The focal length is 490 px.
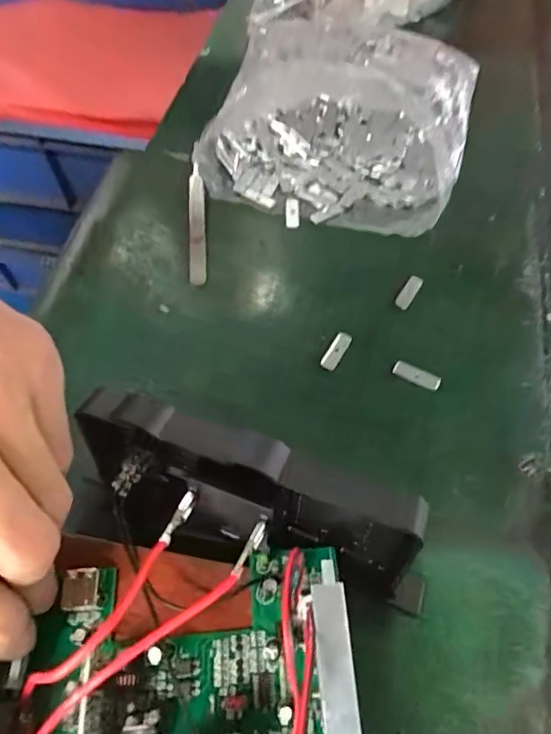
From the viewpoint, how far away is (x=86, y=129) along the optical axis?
0.654 m

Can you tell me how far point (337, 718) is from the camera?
12.7 cm

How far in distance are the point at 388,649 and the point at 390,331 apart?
0.168 meters

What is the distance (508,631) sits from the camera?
188 mm

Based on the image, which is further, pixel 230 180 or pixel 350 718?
pixel 230 180

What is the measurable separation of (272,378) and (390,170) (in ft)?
0.615

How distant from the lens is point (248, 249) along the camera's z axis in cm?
32.1

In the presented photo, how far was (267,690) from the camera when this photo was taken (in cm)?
16.2

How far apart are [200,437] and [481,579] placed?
0.449ft

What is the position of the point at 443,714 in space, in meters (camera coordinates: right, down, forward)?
(0.066, 0.137, 0.173)

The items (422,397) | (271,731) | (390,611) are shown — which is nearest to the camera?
(271,731)

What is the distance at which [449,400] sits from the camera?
257 millimetres

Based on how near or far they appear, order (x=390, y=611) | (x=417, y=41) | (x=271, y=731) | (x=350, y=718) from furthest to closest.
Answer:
(x=417, y=41), (x=390, y=611), (x=271, y=731), (x=350, y=718)

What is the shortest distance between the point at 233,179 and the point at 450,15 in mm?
321

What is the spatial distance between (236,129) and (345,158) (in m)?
0.081

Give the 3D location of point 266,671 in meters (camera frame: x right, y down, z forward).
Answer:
(-0.003, 0.112, 0.166)

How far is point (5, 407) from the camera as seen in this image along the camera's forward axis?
0.471ft

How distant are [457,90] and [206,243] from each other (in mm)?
215

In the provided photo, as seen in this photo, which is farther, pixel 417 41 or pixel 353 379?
pixel 417 41

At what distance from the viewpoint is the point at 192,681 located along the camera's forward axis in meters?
0.165

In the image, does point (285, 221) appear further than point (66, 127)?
No

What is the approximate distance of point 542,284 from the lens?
30.4cm

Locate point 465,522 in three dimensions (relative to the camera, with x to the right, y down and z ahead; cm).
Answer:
(8.9, 7.5, 21.6)
